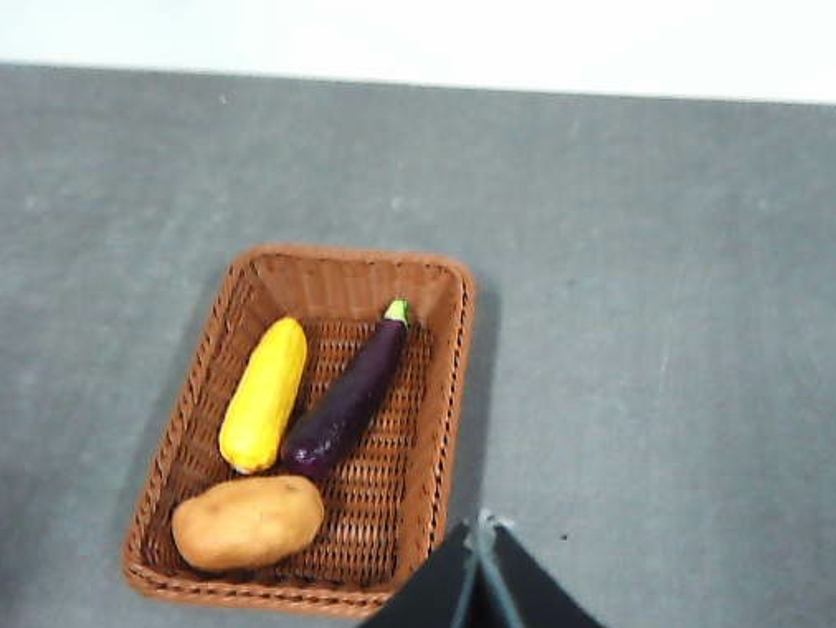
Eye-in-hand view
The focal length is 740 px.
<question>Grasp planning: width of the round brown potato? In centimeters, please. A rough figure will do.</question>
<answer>6</answer>
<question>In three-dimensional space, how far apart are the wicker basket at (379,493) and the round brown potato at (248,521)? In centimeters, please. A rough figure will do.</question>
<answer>10</answer>
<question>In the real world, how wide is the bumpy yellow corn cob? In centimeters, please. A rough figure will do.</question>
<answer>4</answer>
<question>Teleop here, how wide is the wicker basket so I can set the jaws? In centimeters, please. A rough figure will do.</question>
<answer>19</answer>
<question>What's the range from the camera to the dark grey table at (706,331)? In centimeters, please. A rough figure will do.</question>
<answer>63</answer>
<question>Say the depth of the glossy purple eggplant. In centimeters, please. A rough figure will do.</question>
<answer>53</answer>
